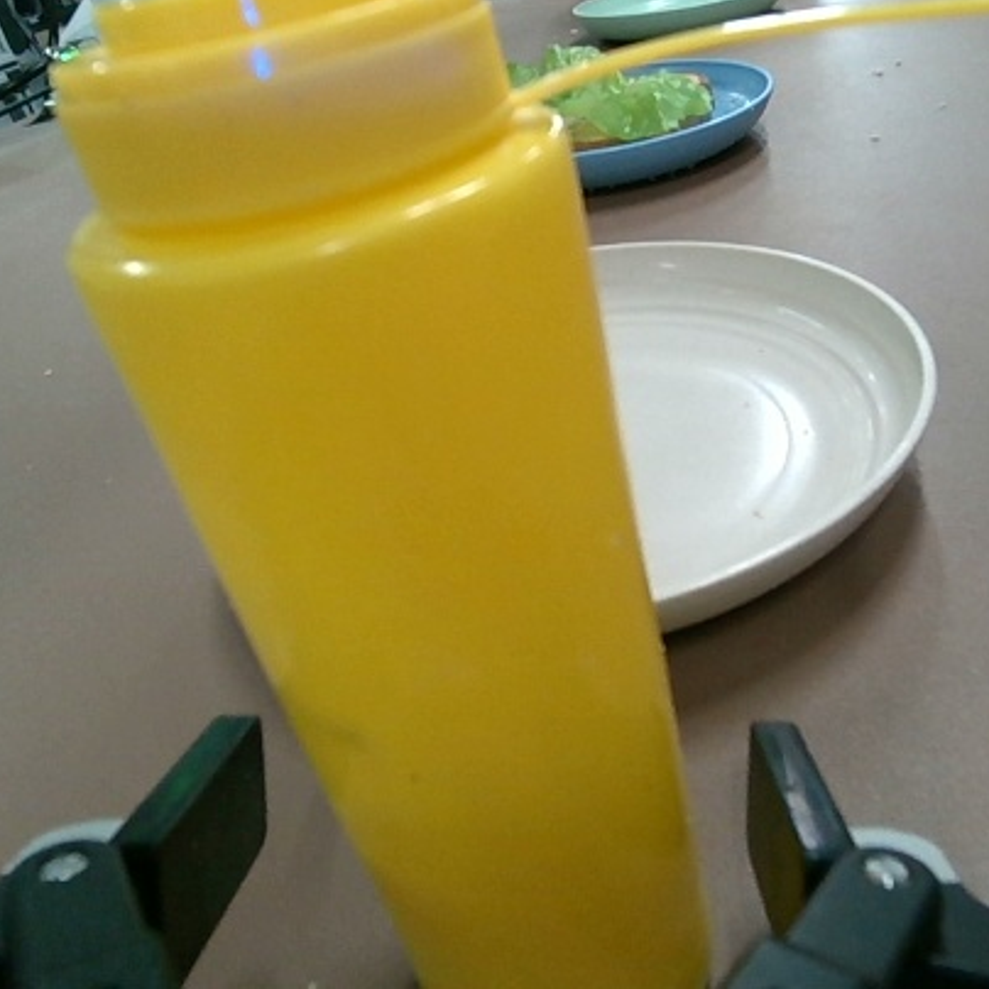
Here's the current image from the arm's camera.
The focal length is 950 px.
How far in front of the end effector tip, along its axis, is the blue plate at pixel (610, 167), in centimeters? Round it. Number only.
33
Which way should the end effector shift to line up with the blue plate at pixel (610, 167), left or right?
right
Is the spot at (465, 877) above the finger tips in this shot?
no
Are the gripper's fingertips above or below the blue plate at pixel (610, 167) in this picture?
below
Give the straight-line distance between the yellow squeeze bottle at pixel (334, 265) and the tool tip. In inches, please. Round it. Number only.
5
